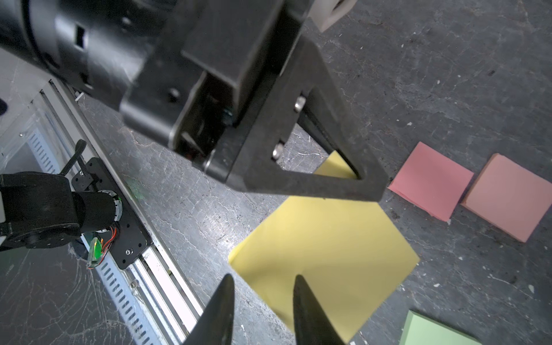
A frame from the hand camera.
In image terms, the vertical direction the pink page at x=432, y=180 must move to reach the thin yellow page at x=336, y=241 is down.
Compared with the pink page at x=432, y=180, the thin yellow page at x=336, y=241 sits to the left in the photo.
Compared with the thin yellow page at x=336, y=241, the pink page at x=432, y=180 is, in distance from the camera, farther.
